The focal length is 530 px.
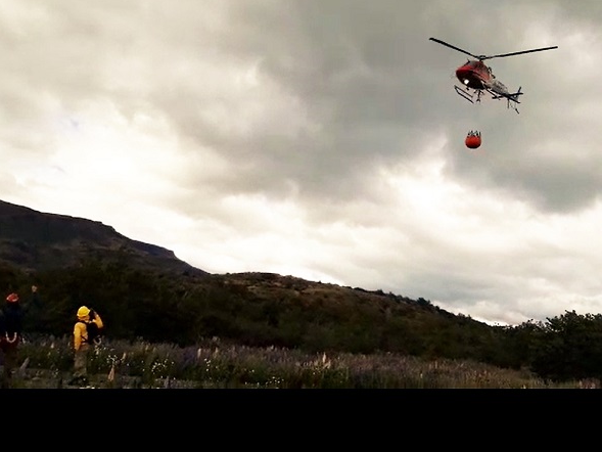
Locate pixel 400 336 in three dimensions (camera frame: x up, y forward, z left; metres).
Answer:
(-7.18, 33.95, -6.41)

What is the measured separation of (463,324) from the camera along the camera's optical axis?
4348 centimetres

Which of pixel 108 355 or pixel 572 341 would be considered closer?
pixel 108 355

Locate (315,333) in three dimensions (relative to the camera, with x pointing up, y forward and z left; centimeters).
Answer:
(-560, 2726, -74)

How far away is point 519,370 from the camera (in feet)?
85.8

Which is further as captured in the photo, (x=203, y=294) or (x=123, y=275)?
(x=203, y=294)

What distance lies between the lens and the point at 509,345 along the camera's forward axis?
29824 millimetres

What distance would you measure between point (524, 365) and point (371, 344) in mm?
8102

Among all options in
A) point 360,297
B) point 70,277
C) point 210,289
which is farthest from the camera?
point 360,297

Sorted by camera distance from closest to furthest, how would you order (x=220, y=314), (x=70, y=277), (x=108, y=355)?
(x=108, y=355)
(x=70, y=277)
(x=220, y=314)

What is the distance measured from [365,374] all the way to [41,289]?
1697 centimetres

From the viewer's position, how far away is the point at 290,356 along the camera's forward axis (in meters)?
16.1

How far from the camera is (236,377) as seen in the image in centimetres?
1033

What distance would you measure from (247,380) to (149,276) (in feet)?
59.0

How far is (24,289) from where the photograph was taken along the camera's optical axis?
2287cm

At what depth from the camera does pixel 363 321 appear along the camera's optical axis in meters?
38.0

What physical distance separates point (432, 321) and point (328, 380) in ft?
115

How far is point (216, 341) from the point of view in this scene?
22.8 m

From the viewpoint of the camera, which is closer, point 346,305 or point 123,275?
point 123,275

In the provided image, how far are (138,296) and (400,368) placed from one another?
14634 millimetres

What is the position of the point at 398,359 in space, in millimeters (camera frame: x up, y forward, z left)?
(-5065, 19926, -3687)

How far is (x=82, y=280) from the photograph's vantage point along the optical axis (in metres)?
23.5

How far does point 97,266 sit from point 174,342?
6.01 metres
